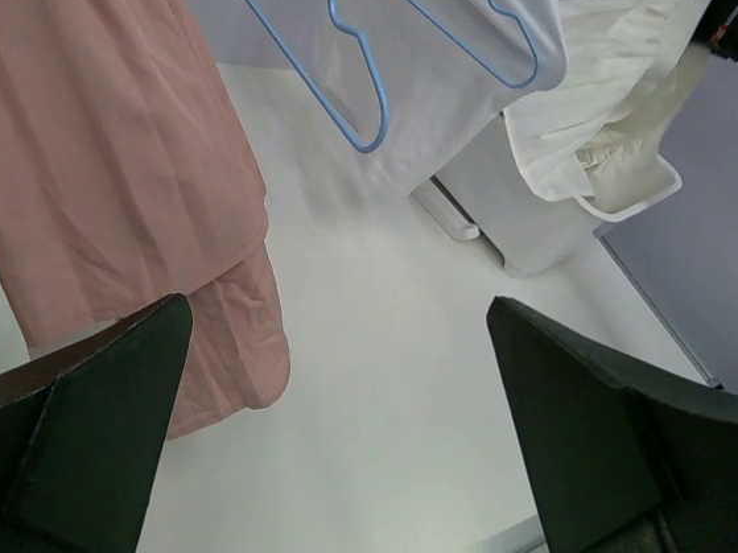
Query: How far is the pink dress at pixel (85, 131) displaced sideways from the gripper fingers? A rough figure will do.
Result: left: 0.09 meters
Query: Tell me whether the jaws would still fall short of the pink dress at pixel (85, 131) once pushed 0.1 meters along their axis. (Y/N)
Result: N
